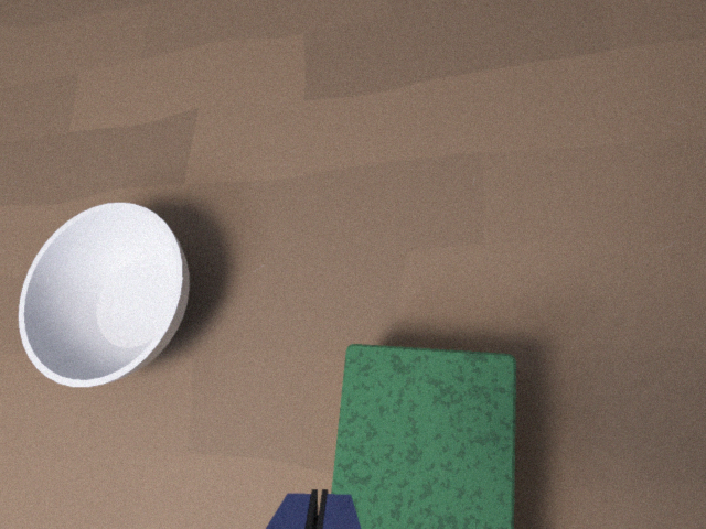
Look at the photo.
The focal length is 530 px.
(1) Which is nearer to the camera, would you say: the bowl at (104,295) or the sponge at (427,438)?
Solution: Pretty sure it's the sponge.
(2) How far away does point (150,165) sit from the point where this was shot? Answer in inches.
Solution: It's 12.0 in away.
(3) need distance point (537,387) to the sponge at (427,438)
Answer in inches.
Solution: 2.2 in or so.
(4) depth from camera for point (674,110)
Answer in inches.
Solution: Around 9.3 in.
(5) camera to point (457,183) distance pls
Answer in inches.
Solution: 9.9 in, roughly.
